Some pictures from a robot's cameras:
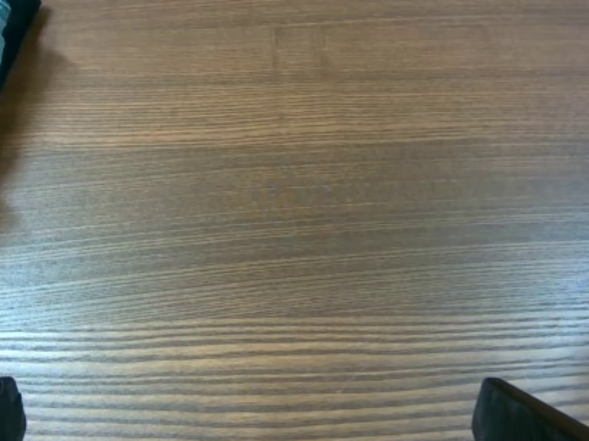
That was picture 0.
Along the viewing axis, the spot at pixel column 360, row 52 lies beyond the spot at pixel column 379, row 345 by 2.9 inches.
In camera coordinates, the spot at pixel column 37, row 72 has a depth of 12.6 inches.
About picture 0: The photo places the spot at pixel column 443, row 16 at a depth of 15.2 inches.
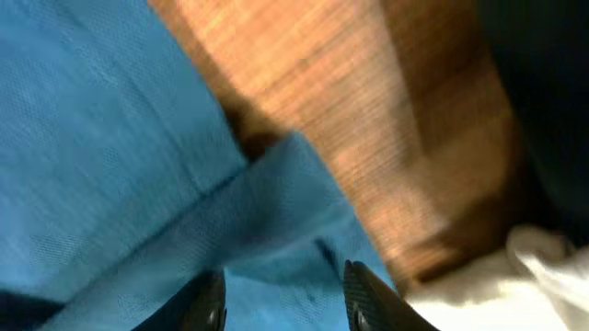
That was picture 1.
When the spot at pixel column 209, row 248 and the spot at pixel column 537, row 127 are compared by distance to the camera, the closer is the spot at pixel column 537, row 127.
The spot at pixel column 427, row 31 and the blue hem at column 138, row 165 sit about 3.8 inches from each other.
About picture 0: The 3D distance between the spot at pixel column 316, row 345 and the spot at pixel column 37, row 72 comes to 10.6 inches.
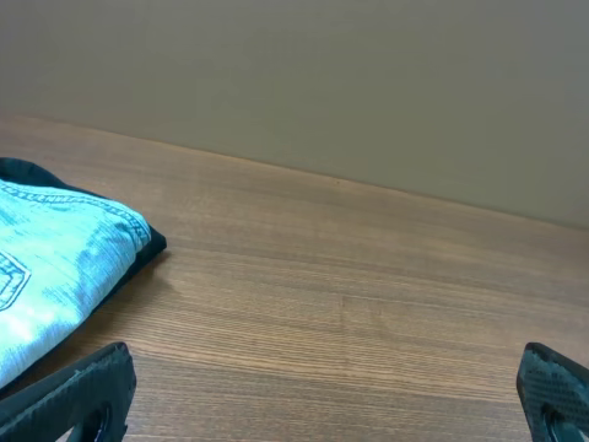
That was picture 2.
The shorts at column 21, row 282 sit 10.6 inches from the camera.
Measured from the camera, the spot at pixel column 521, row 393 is 3.6 inches away.
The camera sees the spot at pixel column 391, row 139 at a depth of 23.1 inches.
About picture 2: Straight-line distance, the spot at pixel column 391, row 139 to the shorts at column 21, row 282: 18.8 inches.
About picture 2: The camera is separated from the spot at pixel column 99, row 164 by 20.2 inches.
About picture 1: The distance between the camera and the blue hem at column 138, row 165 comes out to 3.8 inches.
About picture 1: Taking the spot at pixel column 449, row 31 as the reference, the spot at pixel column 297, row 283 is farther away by 1.1 inches.
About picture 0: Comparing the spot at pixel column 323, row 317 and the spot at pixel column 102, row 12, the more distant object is the spot at pixel column 102, row 12.
